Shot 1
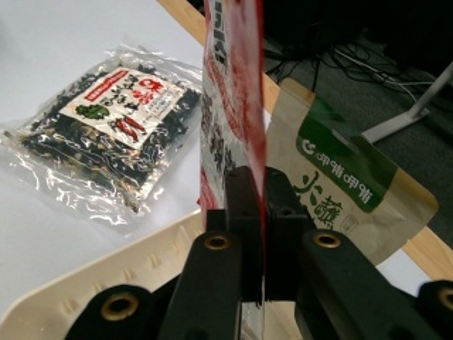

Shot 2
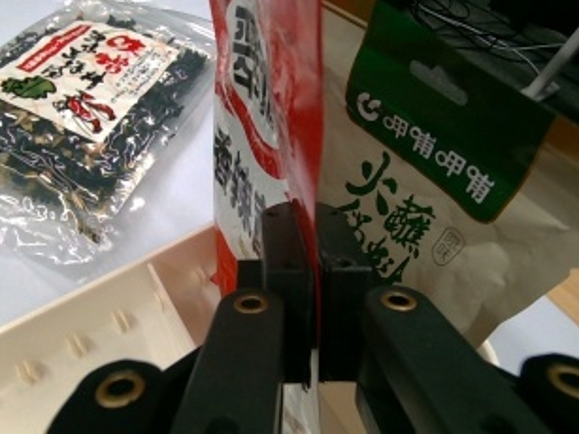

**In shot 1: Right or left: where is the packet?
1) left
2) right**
2

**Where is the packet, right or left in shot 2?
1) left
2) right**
1

